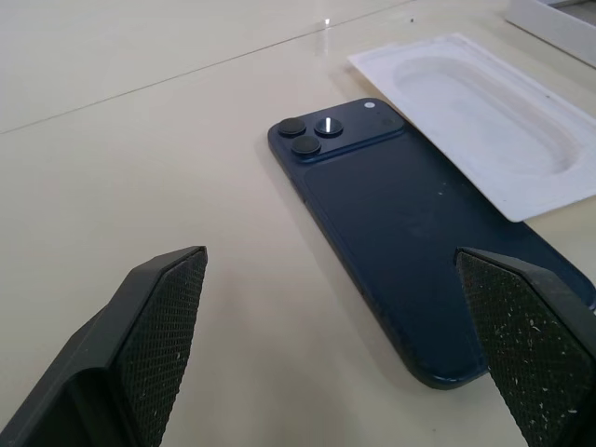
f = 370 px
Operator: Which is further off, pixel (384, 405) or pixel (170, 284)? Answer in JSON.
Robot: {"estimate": "pixel (384, 405)"}
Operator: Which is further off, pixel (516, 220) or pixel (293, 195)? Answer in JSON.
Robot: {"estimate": "pixel (293, 195)"}
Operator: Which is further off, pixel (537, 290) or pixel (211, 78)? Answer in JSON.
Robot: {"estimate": "pixel (211, 78)"}
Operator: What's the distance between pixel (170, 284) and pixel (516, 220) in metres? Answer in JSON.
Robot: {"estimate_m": 0.140}
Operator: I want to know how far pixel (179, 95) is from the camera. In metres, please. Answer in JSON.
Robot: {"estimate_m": 0.254}
